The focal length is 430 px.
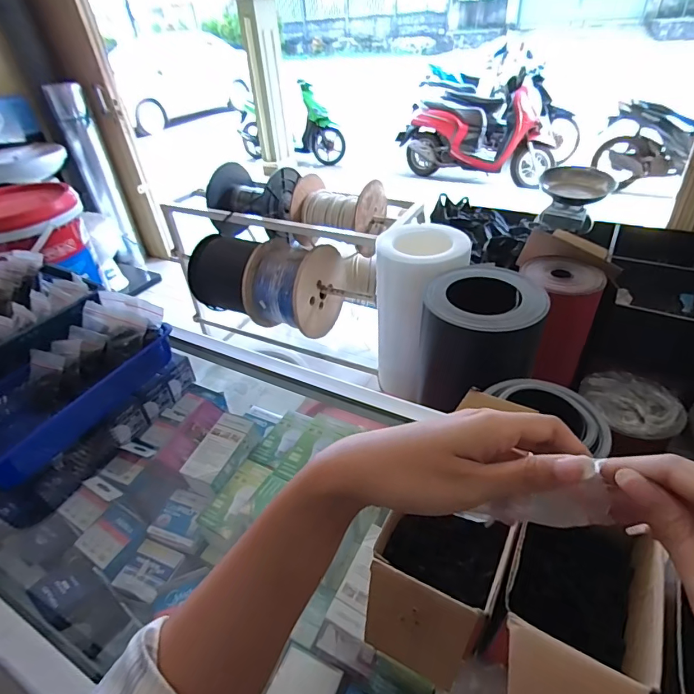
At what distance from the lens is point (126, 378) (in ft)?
1.801

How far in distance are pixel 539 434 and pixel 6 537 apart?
2.467 feet

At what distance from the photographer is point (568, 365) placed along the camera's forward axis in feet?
4.128

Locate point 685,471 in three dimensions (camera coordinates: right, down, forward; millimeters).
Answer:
(135, 50, 174)

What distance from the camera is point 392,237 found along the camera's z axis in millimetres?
1054

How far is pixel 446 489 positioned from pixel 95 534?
1.698 ft

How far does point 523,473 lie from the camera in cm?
20.3

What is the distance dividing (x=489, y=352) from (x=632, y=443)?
625mm

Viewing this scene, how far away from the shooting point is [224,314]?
229.7 cm

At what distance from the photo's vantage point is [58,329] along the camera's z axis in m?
0.609

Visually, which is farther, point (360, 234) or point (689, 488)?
point (360, 234)

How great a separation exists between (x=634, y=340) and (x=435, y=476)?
5.076ft

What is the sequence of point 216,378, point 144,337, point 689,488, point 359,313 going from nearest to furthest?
point 689,488, point 144,337, point 216,378, point 359,313

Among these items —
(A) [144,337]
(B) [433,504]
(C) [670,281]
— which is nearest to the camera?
(B) [433,504]

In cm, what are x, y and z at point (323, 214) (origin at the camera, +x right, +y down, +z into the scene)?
(-8.8, -49.2, 161.3)

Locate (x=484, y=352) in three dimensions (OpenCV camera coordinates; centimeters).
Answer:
(25.5, 1.0, 80.6)

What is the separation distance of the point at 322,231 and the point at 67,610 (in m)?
1.419

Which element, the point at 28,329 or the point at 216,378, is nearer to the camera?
the point at 28,329

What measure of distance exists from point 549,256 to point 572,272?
107 millimetres

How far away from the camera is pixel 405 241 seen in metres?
1.041

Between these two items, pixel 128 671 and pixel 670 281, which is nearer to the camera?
pixel 128 671

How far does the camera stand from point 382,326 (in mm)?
1153

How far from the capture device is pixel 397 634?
0.923 ft
